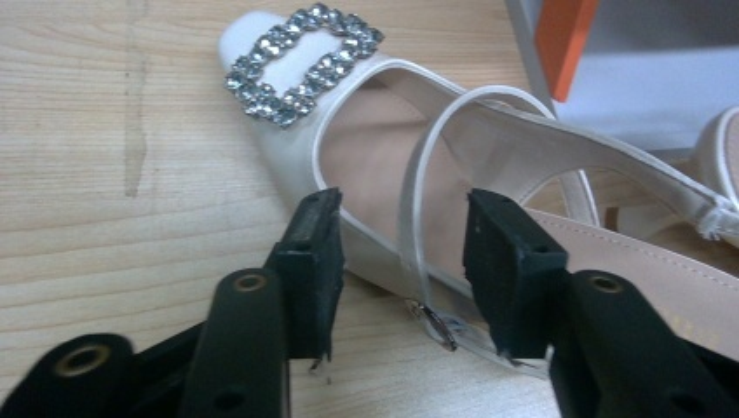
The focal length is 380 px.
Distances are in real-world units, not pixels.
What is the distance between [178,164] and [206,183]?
0.016 meters

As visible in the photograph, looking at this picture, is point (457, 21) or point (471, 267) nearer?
point (471, 267)

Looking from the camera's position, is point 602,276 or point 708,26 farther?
point 708,26

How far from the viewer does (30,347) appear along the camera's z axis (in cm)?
14.2

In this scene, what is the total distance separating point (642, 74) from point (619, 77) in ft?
0.048

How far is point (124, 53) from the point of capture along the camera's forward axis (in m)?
0.185

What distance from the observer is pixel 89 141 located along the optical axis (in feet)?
0.555

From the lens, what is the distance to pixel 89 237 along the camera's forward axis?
156 mm

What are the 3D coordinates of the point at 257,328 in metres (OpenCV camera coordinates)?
(-0.018, 0.019, 0.062)

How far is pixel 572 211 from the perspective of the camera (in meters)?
0.179

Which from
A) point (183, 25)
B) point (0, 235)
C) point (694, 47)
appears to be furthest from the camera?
point (694, 47)

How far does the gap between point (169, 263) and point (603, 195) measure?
20.3 cm

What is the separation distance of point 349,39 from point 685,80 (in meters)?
0.190

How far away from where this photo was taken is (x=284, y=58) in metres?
0.152

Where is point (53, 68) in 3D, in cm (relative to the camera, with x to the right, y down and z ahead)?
(-15.0, -6.7, 17.8)

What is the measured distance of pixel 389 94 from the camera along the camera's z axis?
0.624 ft

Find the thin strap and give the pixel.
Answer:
[419,201]

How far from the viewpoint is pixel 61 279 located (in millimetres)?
150
